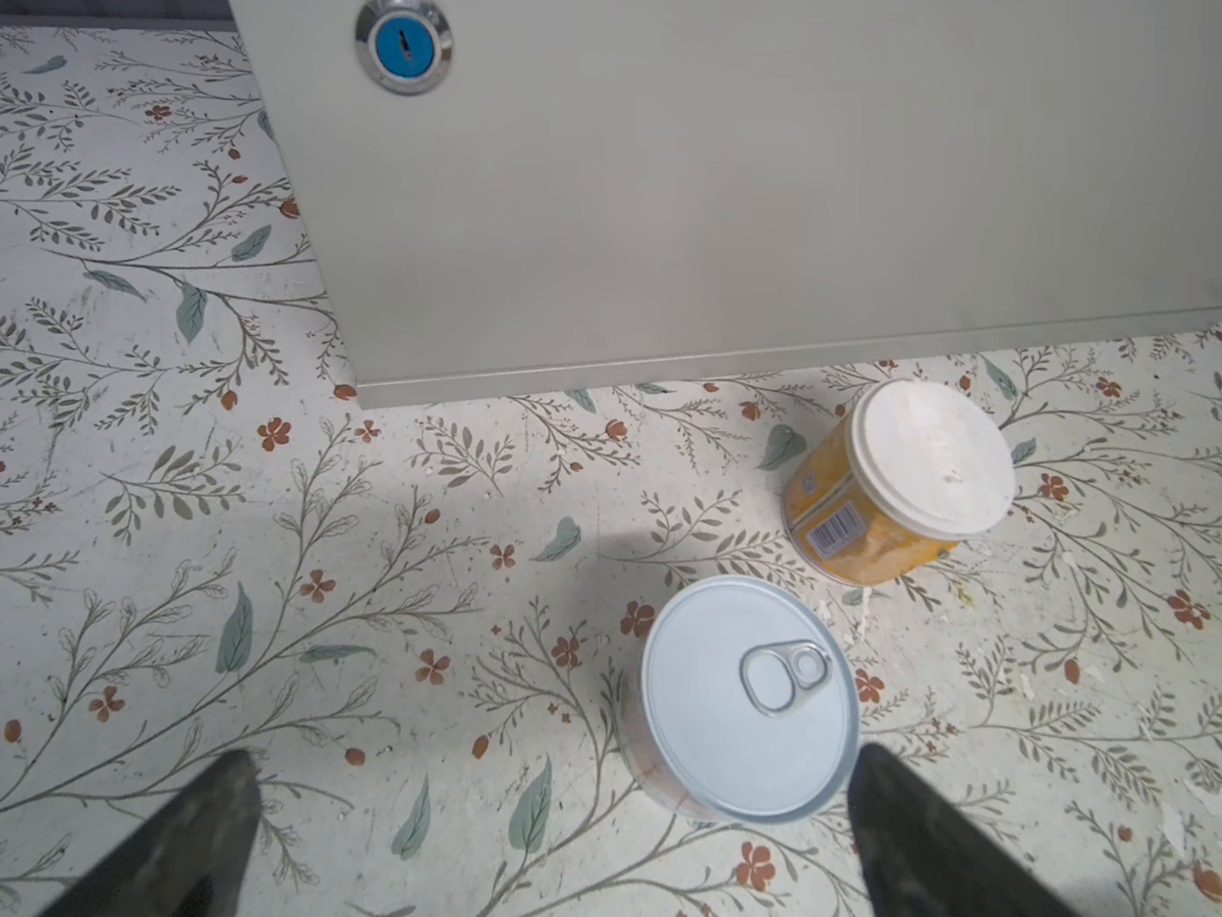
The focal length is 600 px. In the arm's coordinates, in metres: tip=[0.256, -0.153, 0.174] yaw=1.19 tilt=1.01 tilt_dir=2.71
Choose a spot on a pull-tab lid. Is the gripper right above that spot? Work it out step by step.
Pull-tab lid: pixel (747, 689)
Going straight down, the gripper lands at: (508, 807)
Offset right in the picture ≈ 0.078 m
Offset up in the picture ≈ 0.031 m
Picture right, in the arm's axes = (cos(yaw), sin(yaw)) = (cos(1.19), sin(1.19)) = (0.372, 0.928)
Picture up, in the arm's axes = (-sin(yaw), cos(yaw)) = (-0.928, 0.372)
Move = offset right × picture right + offset up × picture up = 0.078 × (0.372, 0.928) + 0.031 × (-0.928, 0.372) = (0.000, 0.084) m
Goal = tip + move = (0.256, -0.153) + (0.000, 0.084) = (0.256, -0.069) m
Length of the move = √(0.000² + 0.084²) = 0.084 m
Lined up (within 0.02 m)? 0.084 ≥ 0.02, so no
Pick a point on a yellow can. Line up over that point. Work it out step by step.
Yellow can: pixel (906, 481)
Going straight down, the gripper lands at: (508, 807)
Offset right in the picture ≈ 0.148 m
Offset up in the picture ≈ 0.099 m
Picture right, in the arm's axes = (cos(yaw), sin(yaw)) = (cos(1.19), sin(1.19)) = (0.372, 0.928)
Picture up, in the arm's axes = (-sin(yaw), cos(yaw)) = (-0.928, 0.372)
Move = offset right × picture right + offset up × picture up = 0.148 × (0.372, 0.928) + 0.099 × (-0.928, 0.372) = (-0.037, 0.174) m
Goal = tip + move = (0.256, -0.153) + (-0.037, 0.174) = (0.219, 0.021) m
Length of the move = √((-0.037)² + 0.174²) = 0.178 m
Lined up before moving (within 0.02 m)? 0.178 ≥ 0.02, so no
